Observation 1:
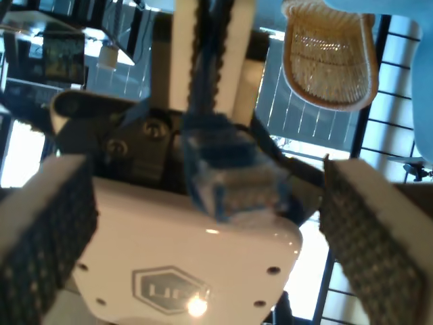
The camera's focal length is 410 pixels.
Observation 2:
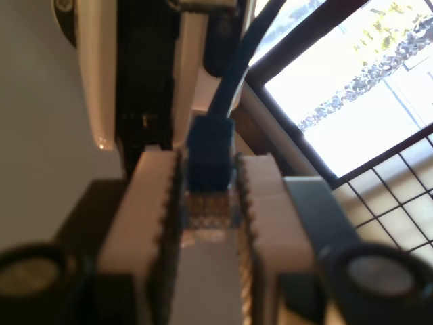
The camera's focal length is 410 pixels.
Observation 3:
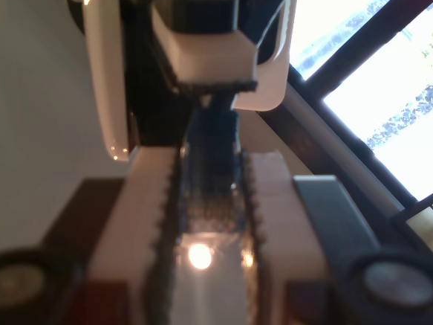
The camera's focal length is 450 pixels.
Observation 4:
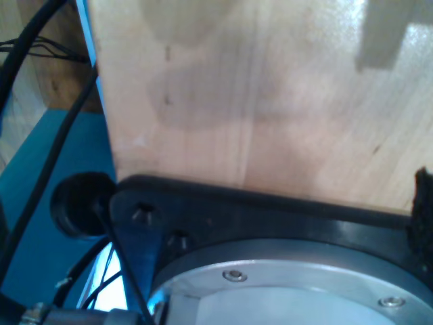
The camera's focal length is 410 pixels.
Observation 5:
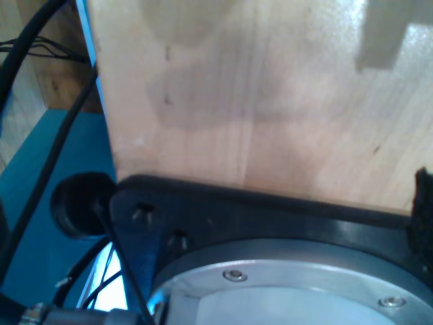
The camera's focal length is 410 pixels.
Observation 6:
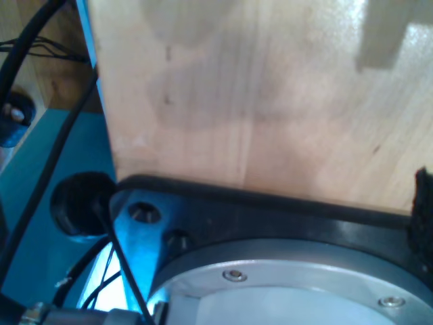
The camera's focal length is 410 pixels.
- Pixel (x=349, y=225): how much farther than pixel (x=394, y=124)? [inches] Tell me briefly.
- Roughly 0.9 inches farther from the camera.
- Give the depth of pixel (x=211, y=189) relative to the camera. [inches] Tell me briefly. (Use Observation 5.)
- Around 5.3 inches.
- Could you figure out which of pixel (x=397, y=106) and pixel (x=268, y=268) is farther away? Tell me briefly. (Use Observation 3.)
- Pixel (x=397, y=106), I'd say.
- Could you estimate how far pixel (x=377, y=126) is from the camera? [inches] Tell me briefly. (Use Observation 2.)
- 95.0 inches.
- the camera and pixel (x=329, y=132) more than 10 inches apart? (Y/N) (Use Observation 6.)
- N
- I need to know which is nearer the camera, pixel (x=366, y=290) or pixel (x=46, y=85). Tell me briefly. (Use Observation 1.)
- That's pixel (x=366, y=290).
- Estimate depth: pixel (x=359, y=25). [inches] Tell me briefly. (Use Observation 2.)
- About 96.4 inches from the camera.
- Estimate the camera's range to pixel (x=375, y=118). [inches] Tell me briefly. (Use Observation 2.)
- Its depth is about 95.7 inches.
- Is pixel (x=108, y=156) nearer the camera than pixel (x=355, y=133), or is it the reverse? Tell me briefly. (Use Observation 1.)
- Pixel (x=108, y=156) is the nearer one.
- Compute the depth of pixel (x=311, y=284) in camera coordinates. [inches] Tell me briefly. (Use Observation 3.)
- It's 2.9 inches away.
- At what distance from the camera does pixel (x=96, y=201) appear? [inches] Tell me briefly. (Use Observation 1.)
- Pixel (x=96, y=201) sits about 5.0 inches away.
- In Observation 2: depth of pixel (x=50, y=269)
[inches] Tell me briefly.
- Roughly 2.7 inches.
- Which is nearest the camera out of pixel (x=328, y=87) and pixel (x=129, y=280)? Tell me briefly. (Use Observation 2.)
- That's pixel (x=129, y=280).
